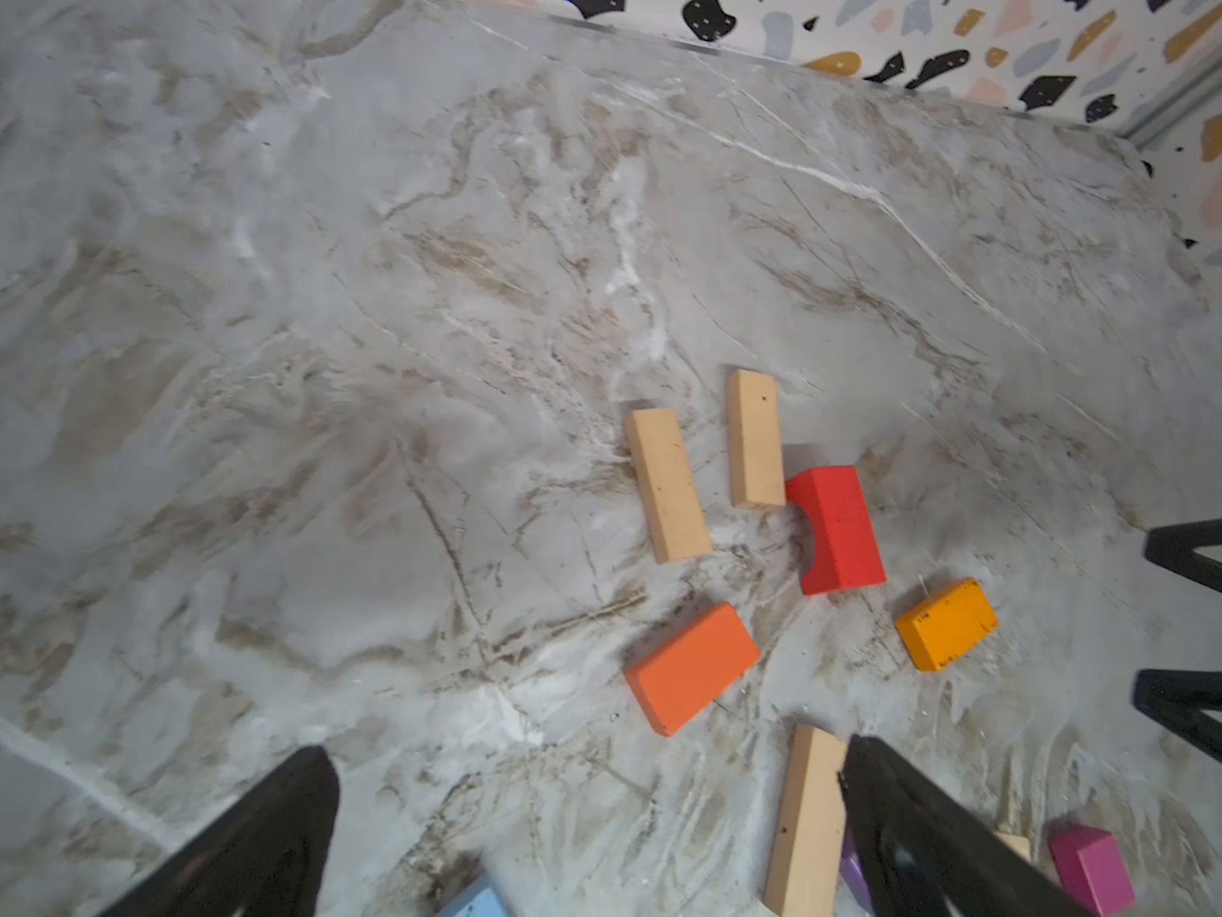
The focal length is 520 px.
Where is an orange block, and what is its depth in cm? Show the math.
Pixel: (711, 651)
Edge pixels: (642, 708), (746, 629)
Size in pixels = sqrt((746 - 642)**2 + (708 - 629)**2) = 131 px
True size ~ 6.3 cm
Depth = focal length * true size / size in pixels = 520 * 6.3 / 131 = 25.0 cm
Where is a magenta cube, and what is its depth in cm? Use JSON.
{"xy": [1083, 848], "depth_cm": 27.4}
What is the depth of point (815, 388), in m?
0.33
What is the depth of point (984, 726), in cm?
29.4
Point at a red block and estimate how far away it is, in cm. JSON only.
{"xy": [823, 491], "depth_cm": 27.4}
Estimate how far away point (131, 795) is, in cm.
18.4
